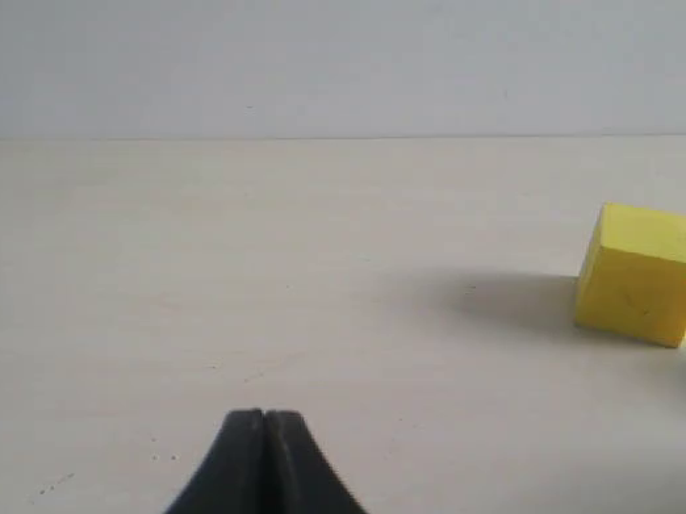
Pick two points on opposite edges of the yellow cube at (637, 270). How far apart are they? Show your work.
True size ≈ 8.2 cm
Opposite edges: (626, 337), (649, 209)
Apparent size = √((649 - 626)² + (337 - 209)²) = 130 px
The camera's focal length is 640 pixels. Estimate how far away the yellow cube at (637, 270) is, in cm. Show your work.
Depth = focal length · true size / apparent size = 640 · 8.2 / 130 = 40.4 cm
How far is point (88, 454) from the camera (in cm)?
33.8
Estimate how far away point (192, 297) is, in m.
0.448
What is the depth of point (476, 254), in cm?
48.8
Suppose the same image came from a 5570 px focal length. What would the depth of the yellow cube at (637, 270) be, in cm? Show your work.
Depth = focal length · true size / apparent size = 5570 · 8.2 / 130 = 351.3 cm
